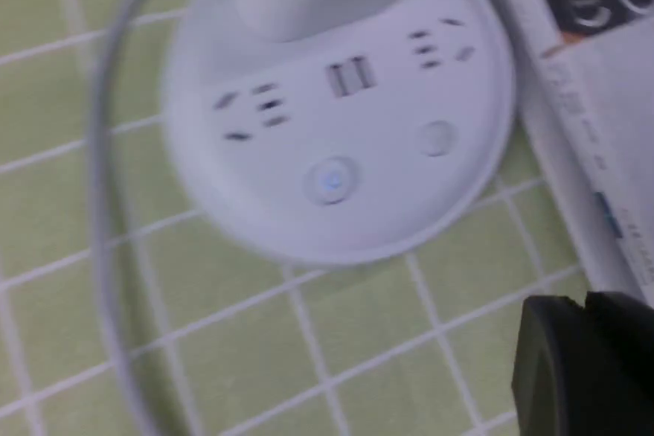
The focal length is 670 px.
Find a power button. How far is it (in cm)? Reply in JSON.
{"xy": [329, 180], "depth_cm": 23.9}
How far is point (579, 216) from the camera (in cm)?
26.8
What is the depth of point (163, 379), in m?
0.245
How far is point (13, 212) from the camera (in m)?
0.248
